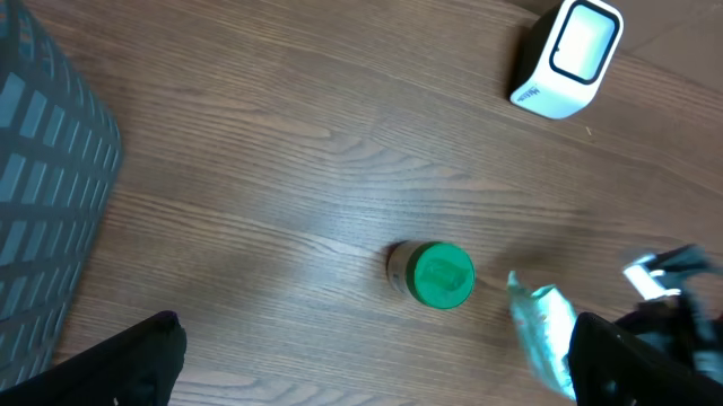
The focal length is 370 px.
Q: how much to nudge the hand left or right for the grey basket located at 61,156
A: Something like 0.197 metres to the left.
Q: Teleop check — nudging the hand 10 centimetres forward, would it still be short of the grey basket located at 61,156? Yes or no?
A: Yes.
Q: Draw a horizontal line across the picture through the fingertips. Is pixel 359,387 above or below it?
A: Pixel 359,387 appears below the fingertips in the picture.
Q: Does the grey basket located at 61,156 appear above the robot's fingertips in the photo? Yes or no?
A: Yes.
